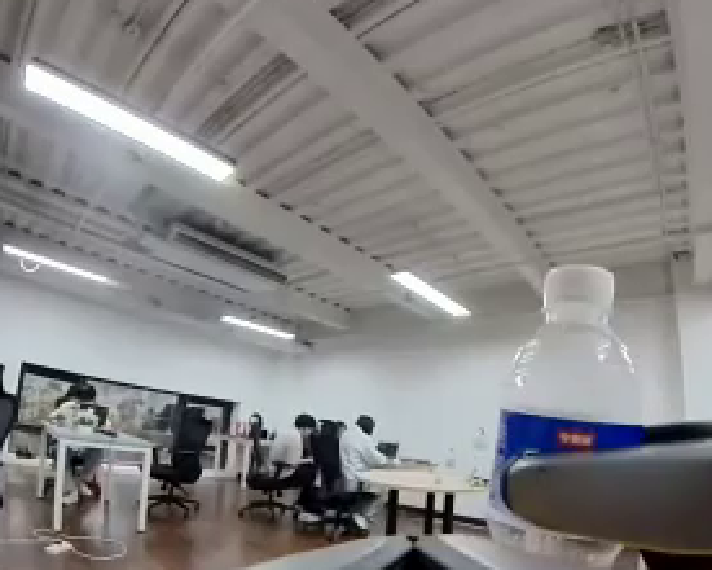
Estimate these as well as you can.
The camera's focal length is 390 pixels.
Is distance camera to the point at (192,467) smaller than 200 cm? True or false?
false

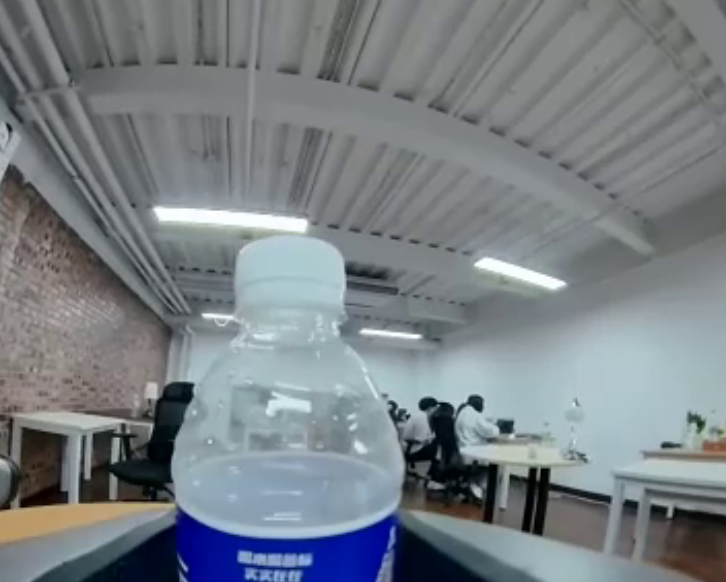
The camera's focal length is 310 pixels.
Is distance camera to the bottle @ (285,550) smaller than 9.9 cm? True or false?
true

